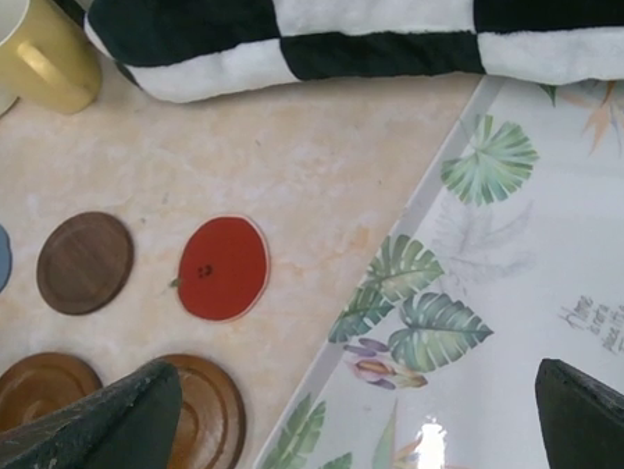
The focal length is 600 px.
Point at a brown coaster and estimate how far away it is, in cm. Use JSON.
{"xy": [88, 252], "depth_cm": 49.8}
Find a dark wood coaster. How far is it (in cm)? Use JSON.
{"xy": [50, 380], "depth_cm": 46.9}
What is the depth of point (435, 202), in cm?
44.0
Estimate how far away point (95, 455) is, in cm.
10.1
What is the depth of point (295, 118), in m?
0.494
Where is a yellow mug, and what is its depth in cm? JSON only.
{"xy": [27, 54], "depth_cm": 46.5}
